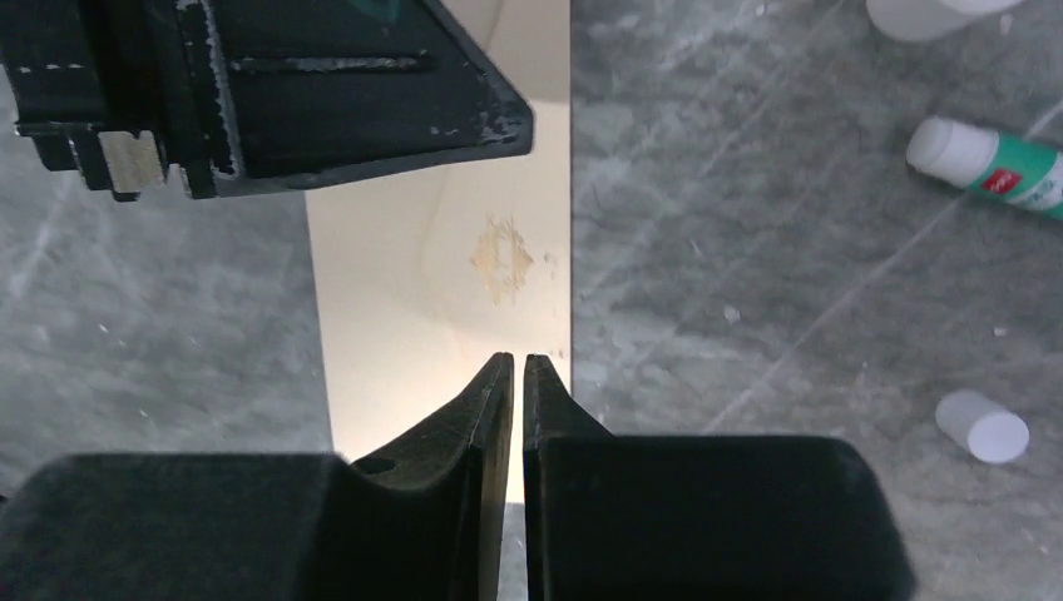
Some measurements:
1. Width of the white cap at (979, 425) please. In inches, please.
approximately 0.8 in
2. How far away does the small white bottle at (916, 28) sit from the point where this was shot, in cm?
approximately 16.8 cm
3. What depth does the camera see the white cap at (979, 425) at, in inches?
approximately 7.5 in
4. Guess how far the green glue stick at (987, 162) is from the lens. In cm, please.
approximately 17.3 cm
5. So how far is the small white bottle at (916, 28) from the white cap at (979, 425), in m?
approximately 0.137 m
